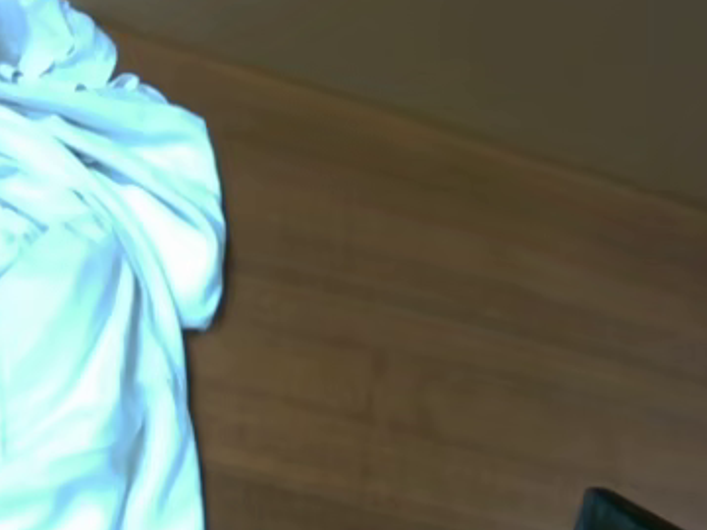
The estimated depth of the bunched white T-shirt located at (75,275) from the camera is twelve inches.
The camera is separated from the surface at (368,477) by fourteen inches.
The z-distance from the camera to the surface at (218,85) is twenty-two inches.
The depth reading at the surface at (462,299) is nineteen inches.
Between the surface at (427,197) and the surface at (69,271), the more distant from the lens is the surface at (427,197).
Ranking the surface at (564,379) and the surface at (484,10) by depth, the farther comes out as the surface at (484,10).
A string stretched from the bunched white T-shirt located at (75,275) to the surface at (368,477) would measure eight inches.
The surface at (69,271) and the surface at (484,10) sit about fifteen inches from each other.
